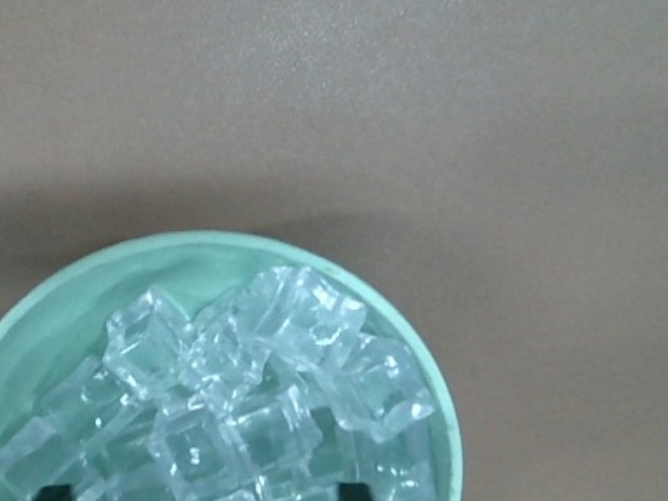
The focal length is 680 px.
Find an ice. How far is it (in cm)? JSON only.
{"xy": [150, 331], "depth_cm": 17.6}
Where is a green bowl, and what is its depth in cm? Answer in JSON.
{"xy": [58, 326], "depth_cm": 17.5}
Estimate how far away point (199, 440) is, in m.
0.18
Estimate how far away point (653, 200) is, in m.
0.21
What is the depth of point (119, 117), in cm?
20.3
